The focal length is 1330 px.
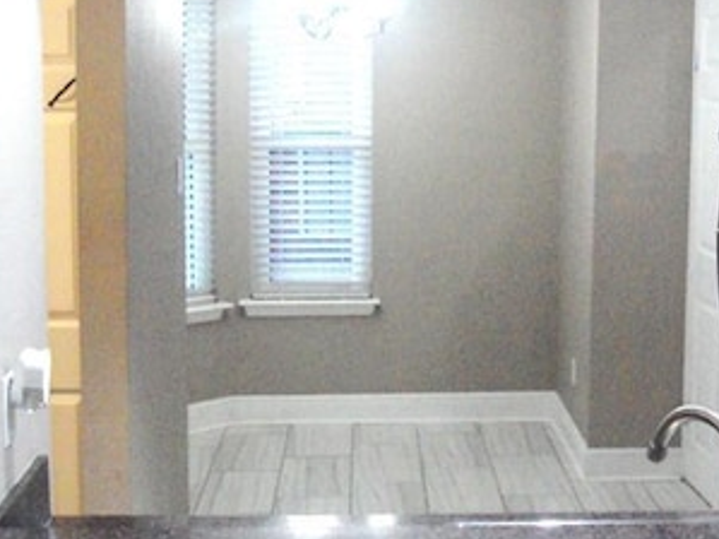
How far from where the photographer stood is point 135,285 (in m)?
3.01

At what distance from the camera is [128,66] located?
9.35ft

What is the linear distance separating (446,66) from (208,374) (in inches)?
71.3

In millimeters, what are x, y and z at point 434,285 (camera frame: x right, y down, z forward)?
(354, 73, 6265)

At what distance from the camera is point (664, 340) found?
5.43 m

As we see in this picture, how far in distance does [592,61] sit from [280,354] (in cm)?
208

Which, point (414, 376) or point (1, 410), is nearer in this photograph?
point (1, 410)

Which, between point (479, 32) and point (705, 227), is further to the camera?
point (479, 32)

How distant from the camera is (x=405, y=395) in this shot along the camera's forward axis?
20.8ft

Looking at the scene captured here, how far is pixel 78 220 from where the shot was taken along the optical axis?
2.90m

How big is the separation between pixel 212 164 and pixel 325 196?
1.78 ft

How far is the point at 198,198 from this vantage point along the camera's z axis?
20.0ft

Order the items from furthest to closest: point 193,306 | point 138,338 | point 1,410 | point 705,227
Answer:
point 193,306
point 705,227
point 138,338
point 1,410

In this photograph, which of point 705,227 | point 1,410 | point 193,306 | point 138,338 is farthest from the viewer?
point 193,306

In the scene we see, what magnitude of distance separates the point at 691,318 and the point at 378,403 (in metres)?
1.68

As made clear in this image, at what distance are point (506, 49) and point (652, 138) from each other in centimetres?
107

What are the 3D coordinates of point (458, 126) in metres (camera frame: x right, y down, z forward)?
(0.46, -0.67, 6.15)

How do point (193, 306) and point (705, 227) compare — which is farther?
point (193, 306)

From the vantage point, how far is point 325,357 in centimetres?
633

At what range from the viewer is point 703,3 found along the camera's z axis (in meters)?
5.09

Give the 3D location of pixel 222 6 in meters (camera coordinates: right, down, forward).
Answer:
(-0.61, -1.19, 6.01)

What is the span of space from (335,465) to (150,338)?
265cm

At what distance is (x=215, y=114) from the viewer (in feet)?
19.9
